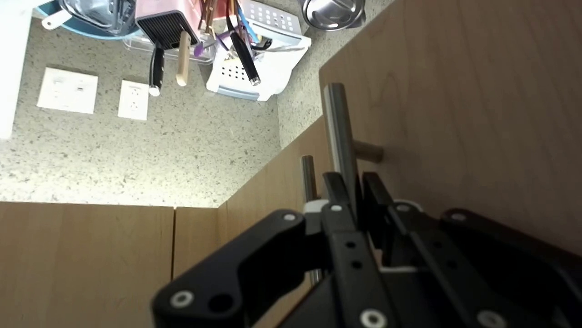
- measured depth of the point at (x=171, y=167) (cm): 88.8
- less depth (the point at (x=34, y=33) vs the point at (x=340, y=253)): point at (x=340, y=253)
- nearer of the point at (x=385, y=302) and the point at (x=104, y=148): point at (x=385, y=302)
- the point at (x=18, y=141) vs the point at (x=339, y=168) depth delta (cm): 58.2
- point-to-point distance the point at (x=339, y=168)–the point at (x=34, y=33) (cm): 101.4
